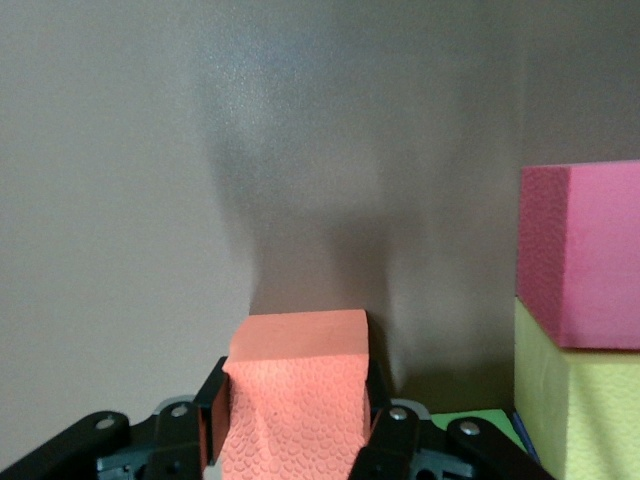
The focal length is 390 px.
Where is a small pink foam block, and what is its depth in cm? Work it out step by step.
Position in the image: (578, 232)
Edge pixels: (578, 164), (578, 347)
Apparent size = 347 - 164 = 183 px
Physical size ≈ 6.0 cm
Distance = focal length · physical size / apparent size = 390 · 6.0 / 183 = 12.8 cm
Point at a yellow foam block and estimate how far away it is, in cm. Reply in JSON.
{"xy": [576, 395], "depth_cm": 12.8}
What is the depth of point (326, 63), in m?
0.170
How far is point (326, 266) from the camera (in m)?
0.189
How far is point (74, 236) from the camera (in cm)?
19.6
